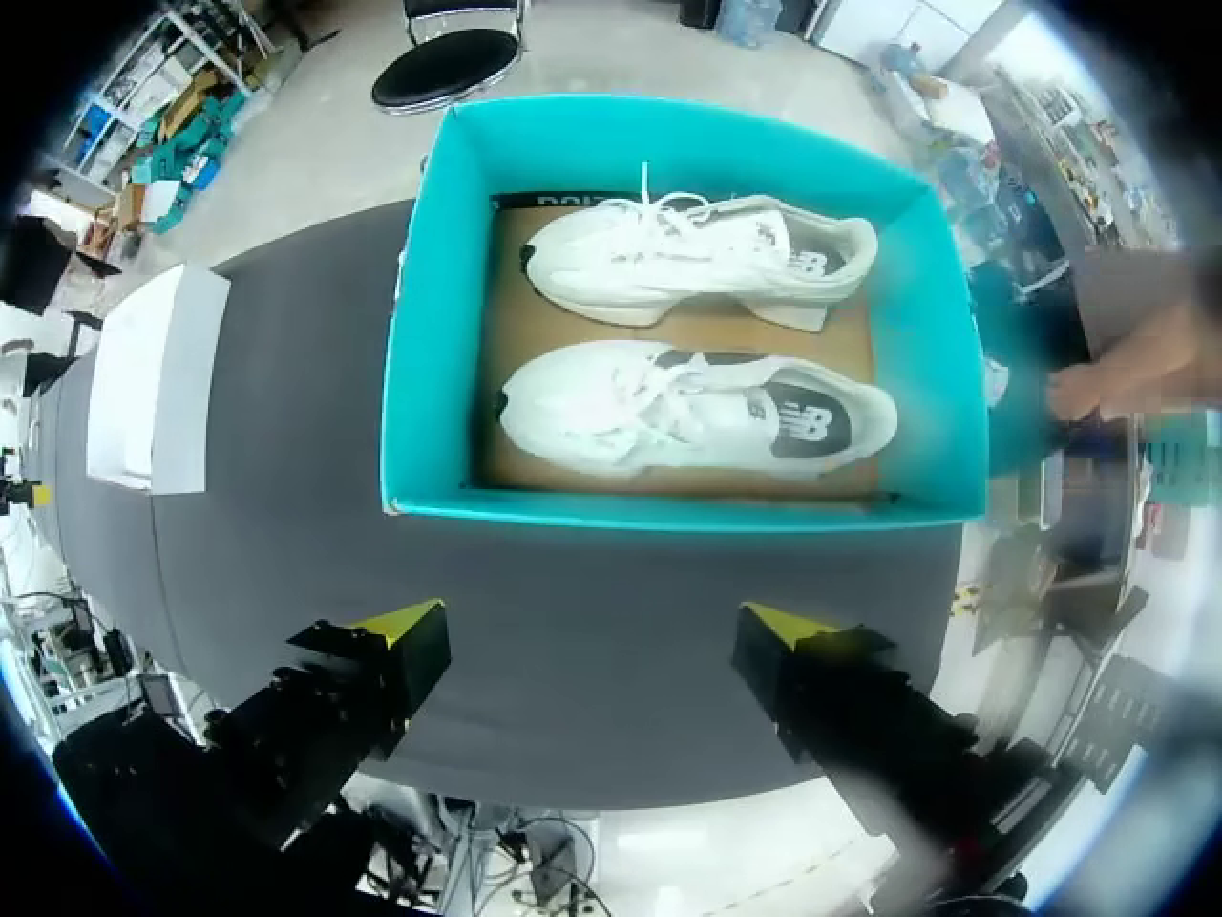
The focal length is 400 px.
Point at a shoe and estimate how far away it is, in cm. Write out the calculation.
Position in the image: (608, 409)
Edges: (697, 354), (697, 467)
Apparent size = 467 - 354 = 113 px
Physical size ≈ 7.7 cm
Depth = focal length · physical size / apparent size = 400 · 7.7 / 113 = 27.3 cm
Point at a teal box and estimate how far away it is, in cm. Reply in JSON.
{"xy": [548, 142], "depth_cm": 24.0}
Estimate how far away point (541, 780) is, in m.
0.353
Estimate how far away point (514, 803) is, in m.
0.354
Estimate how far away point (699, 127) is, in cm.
21.1
